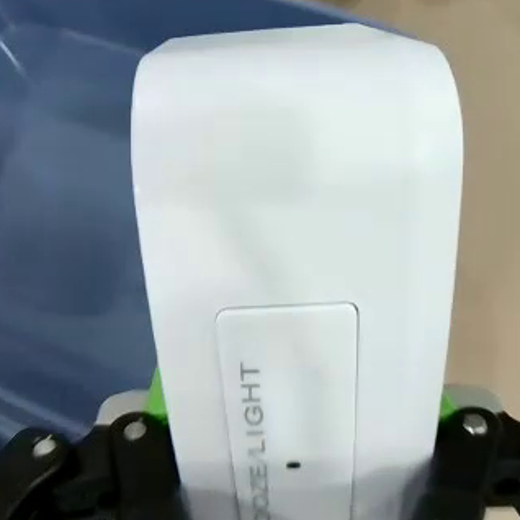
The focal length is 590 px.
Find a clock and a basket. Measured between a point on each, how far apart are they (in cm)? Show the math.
Clock: pixel (293, 218), depth ≈ 8.4 cm
Basket: pixel (0, 187), depth ≈ 31.4 cm
Offset in the image plane ≈ 16.8 cm
Depth offset = 31.4 - 8.4 = 23.0 cm
Total distance = √(offset in the image plane² + depth offset²) = √(16.8² + 23.0²) = 28.5 cm
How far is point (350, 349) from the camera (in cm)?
9.1
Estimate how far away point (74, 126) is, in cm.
32.7
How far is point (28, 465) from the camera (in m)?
0.091
